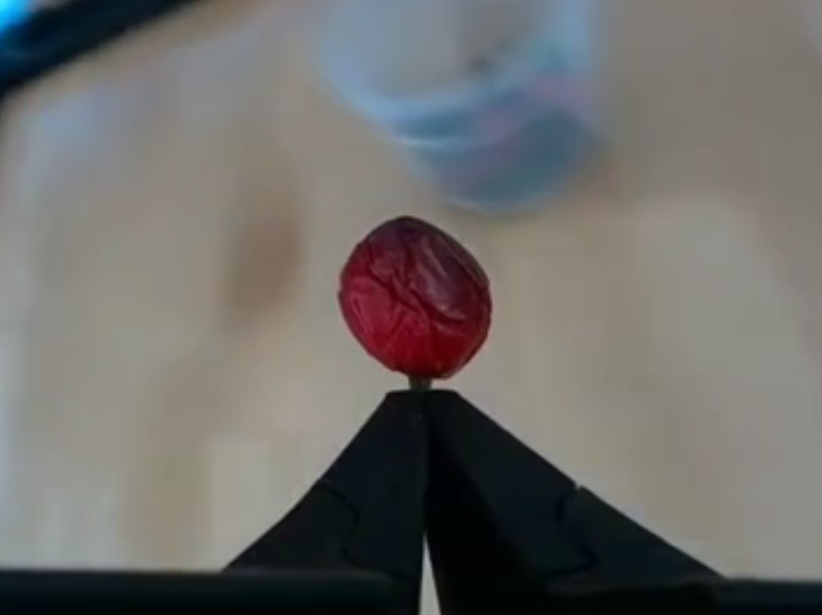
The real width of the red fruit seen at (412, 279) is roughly 1.0in.
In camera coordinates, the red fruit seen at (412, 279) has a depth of 4.4in.
